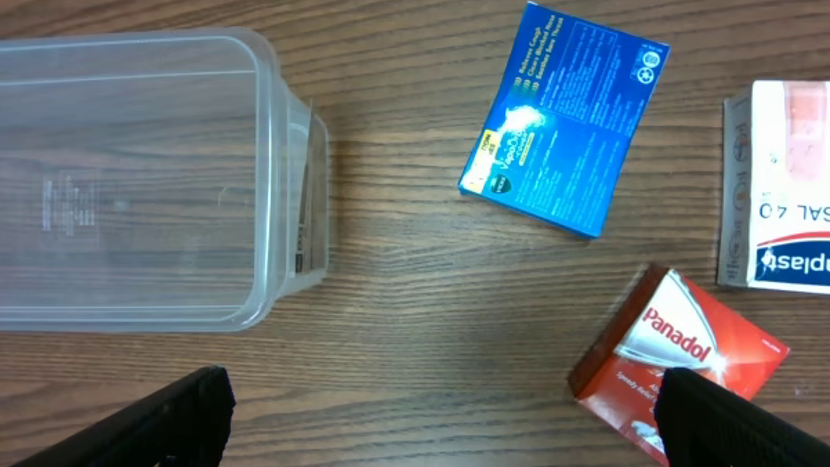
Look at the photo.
(1) Relative to the blue box near (582, 76), is the white box near (803, 212) up or down in the image?
Solution: Down
(2) The white box near (803, 212) is the target. Which way does the blue box near (582, 76) have to move in the image to reach it, right or left?
Solution: Right
(3) For a robot that picked up the container near (163, 159), which way would it carry it to reach the blue box near (582, 76), left or right in the frame?
Solution: Right
(4) Relative to the photo, should the container near (163, 159) be pushed down or up so it arrives at the blue box near (582, 76)?
Solution: Up
